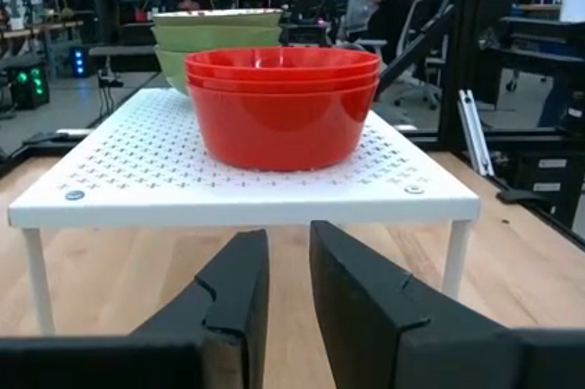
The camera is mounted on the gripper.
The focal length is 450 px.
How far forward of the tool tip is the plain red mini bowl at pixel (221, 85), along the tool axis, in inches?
The approach-axis offset between the TCP and the plain red mini bowl at pixel (221, 85) is 6.0 inches.
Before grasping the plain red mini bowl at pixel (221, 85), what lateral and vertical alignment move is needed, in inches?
The end effector points straight at the plain red mini bowl at pixel (221, 85) after shifting 0.9 inches to the left and 0.3 inches up.
